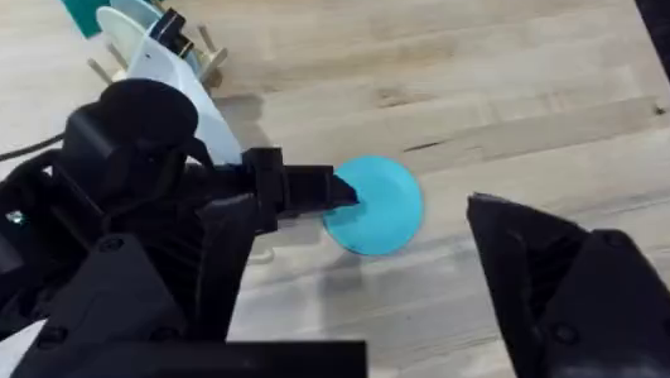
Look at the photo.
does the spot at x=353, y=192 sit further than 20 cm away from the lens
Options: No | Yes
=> Yes
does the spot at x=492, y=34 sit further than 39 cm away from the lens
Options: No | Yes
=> Yes
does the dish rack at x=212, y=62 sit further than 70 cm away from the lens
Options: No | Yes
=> No
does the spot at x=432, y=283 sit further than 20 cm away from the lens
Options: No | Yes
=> Yes
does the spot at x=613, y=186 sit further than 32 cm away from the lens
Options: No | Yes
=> Yes
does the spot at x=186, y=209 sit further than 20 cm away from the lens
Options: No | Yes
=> Yes
